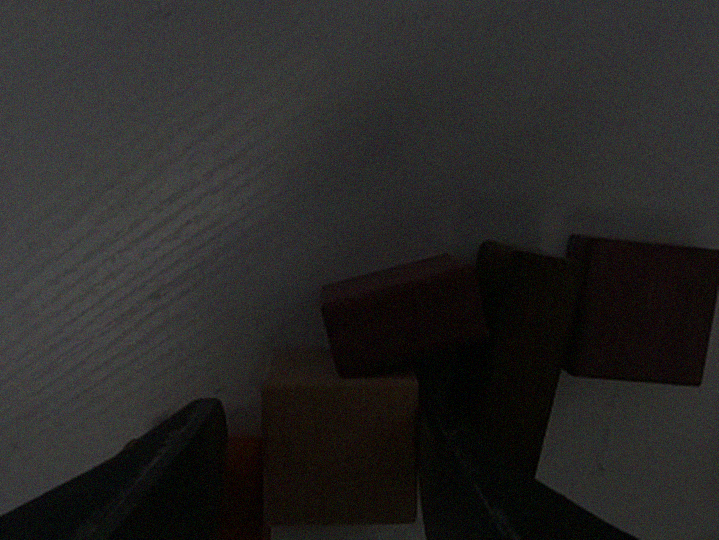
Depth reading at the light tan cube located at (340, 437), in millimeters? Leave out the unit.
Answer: 141
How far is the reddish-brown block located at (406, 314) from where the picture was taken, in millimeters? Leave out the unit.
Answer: 141
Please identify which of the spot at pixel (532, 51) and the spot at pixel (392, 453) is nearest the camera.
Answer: spot at pixel (392, 453)
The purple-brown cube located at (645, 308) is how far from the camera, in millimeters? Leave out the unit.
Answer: 159
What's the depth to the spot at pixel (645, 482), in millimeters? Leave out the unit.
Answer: 178
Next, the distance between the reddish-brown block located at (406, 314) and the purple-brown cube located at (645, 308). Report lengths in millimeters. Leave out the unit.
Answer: 54
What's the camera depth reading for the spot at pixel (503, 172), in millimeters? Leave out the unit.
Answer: 168
